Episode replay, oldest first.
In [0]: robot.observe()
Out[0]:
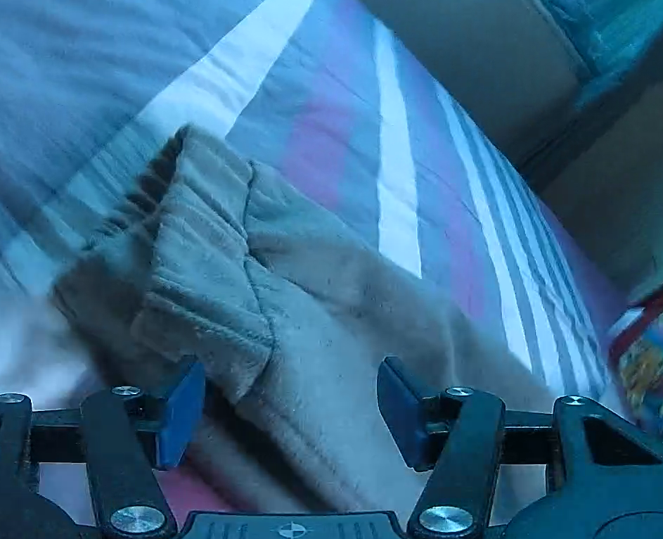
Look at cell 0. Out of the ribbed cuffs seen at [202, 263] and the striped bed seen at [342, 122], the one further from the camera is the striped bed.
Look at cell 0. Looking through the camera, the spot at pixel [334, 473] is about 20.9 cm away.
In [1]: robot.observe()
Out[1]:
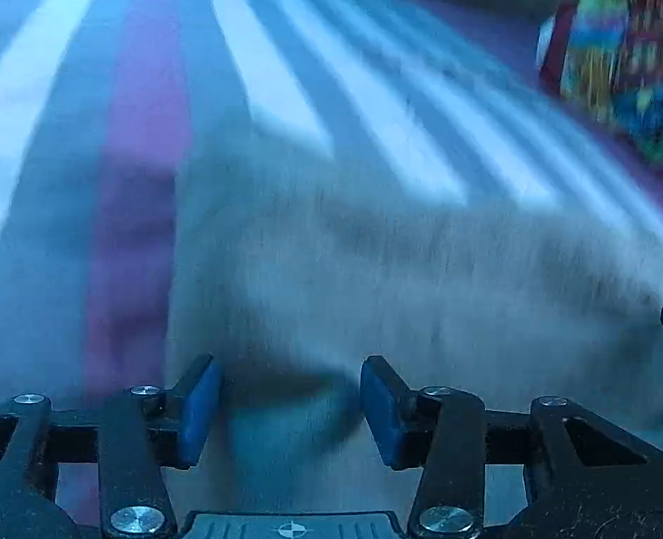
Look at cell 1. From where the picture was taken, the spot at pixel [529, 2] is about 162.0 cm away.
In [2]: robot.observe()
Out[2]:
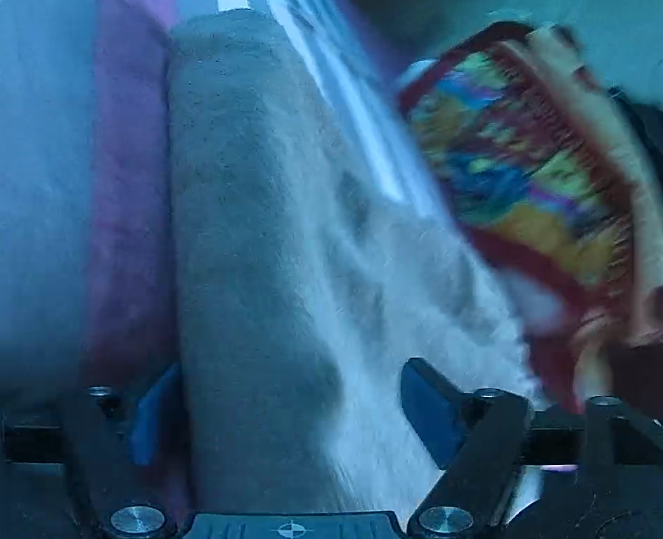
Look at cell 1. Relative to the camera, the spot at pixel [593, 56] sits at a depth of 77.7 cm.
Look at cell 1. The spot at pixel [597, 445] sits 8.5 cm from the camera.
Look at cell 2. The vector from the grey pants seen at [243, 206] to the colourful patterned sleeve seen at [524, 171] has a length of 80.1 cm.
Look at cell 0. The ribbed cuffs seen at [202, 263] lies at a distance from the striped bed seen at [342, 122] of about 35.5 cm.
